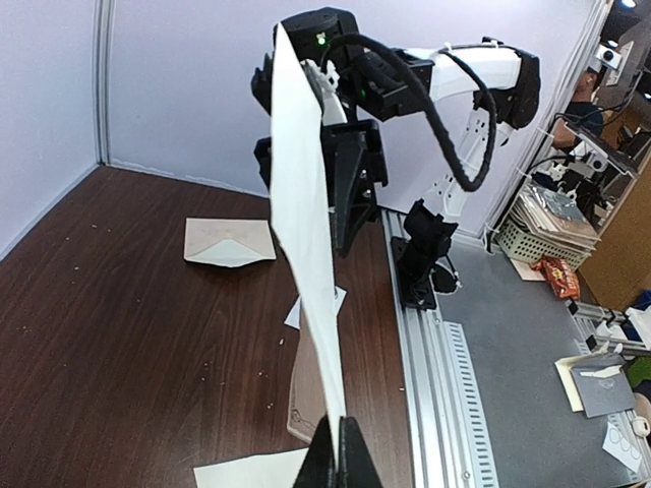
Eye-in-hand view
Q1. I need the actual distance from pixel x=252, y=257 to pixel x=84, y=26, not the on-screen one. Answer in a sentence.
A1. I get 624 millimetres.

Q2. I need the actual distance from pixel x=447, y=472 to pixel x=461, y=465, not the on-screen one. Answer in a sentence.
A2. I get 26 millimetres.

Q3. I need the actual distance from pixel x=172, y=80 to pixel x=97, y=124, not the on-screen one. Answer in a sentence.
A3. I get 228 millimetres.

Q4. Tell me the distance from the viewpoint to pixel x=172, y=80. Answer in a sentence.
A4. The depth is 625 millimetres.

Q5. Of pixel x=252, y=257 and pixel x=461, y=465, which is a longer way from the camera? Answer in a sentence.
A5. My answer is pixel x=252, y=257.

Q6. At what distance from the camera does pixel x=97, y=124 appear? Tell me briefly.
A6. About 648 millimetres from the camera.

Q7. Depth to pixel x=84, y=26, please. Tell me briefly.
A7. Depth: 474 millimetres.

